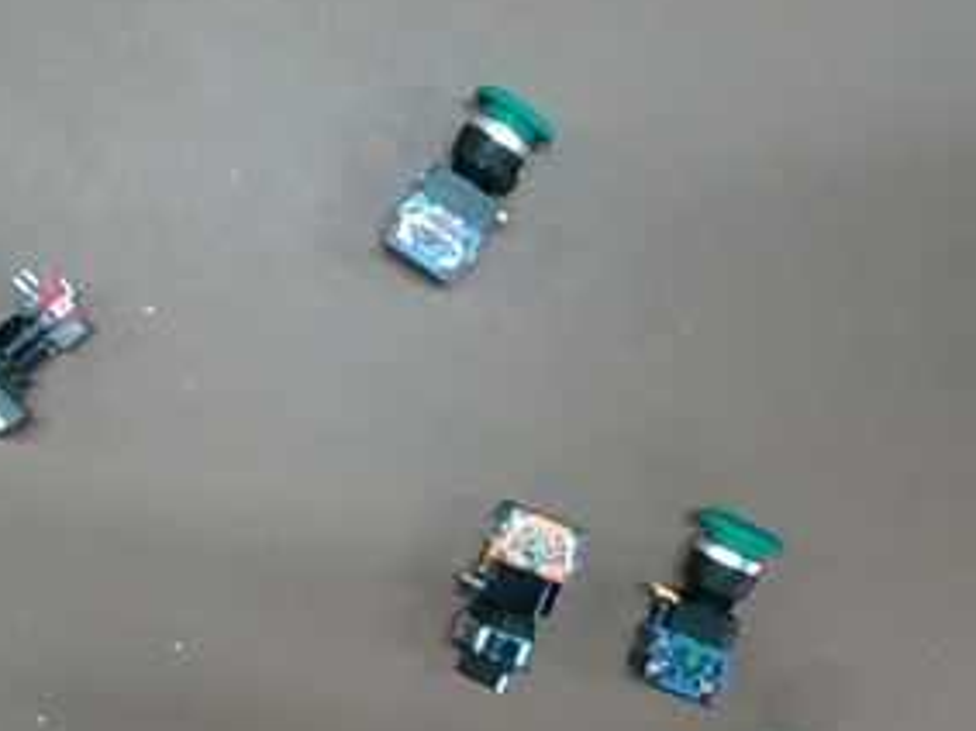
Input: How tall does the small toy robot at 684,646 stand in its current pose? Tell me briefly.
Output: Its top is 25 mm up.
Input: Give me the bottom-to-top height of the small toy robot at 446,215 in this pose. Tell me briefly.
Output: It's 26 mm tall.
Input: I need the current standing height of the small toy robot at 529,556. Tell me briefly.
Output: It stands 25 mm high.
